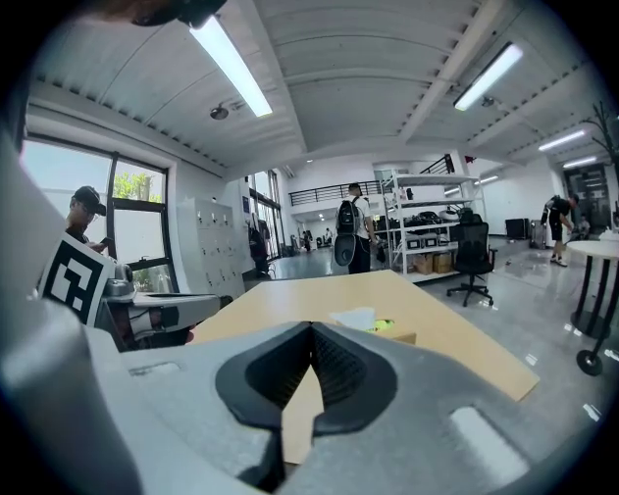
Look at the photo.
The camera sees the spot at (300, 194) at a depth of 187.0 inches.
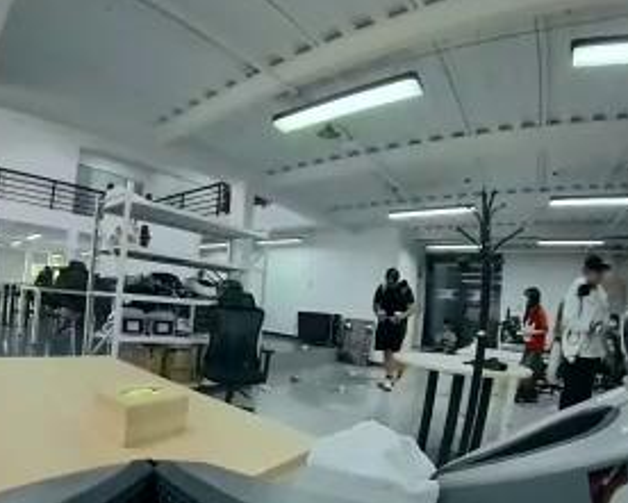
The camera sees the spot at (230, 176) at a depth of 169.0 inches.
